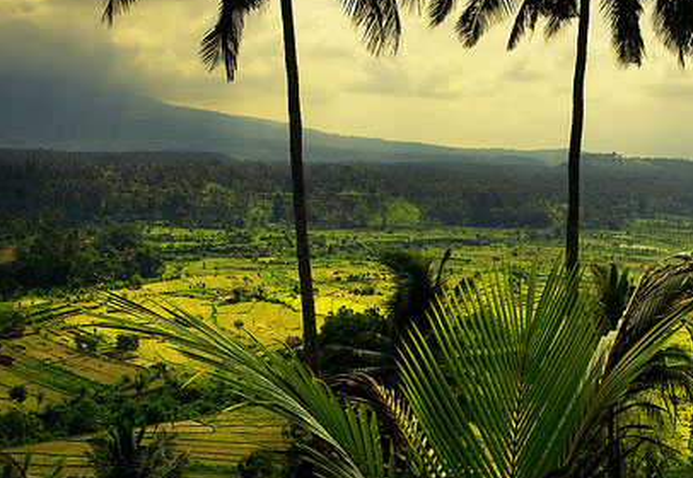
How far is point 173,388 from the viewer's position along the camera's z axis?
186ft

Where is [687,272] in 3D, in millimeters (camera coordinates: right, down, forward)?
(1063, 105, 1990)

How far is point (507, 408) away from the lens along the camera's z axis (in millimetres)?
1942

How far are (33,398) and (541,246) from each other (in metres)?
58.5

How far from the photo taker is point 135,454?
83.1 ft

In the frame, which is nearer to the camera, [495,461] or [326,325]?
[495,461]

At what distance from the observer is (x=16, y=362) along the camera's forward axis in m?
64.3

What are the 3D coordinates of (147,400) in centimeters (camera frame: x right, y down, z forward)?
(-1313, 1134, 5311)

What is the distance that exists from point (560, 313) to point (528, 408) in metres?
0.30

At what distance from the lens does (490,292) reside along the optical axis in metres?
2.10

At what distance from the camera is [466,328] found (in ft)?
6.94

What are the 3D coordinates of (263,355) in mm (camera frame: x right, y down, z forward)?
(-226, 363, 2264)

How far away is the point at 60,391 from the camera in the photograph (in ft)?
192

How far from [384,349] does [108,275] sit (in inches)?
2876

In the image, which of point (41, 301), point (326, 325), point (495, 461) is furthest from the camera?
point (41, 301)

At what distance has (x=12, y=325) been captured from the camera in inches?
2512

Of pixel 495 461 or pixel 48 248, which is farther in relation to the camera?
pixel 48 248

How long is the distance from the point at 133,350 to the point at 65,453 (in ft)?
91.1

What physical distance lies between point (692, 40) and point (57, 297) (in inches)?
3034

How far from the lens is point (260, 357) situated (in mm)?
2221

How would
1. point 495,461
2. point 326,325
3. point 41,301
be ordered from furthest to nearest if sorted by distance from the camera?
point 41,301 → point 326,325 → point 495,461

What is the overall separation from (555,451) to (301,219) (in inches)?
364
